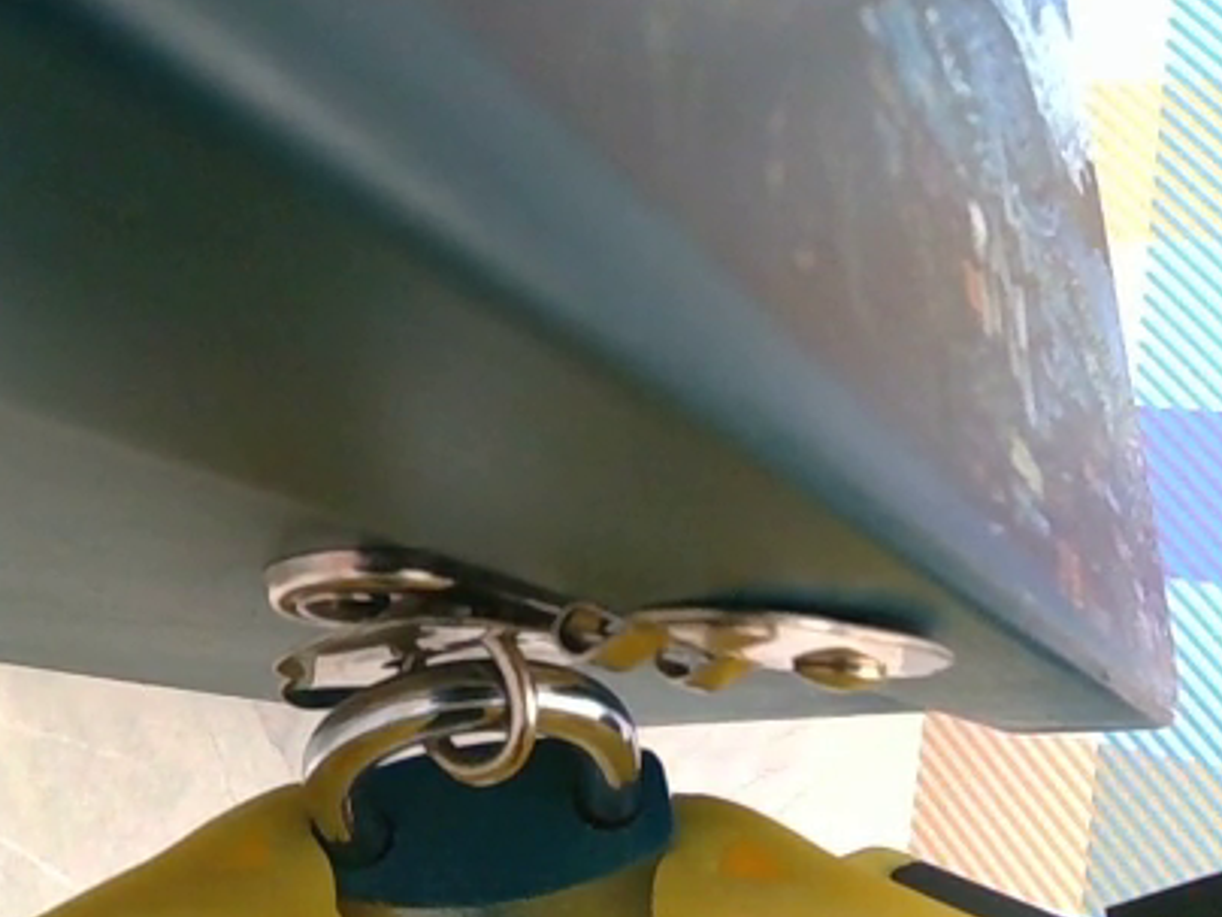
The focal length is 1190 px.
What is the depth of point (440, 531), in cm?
6.2
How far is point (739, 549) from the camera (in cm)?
6.4
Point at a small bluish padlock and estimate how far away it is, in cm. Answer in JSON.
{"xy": [494, 894], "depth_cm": 7.6}
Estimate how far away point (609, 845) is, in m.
0.08
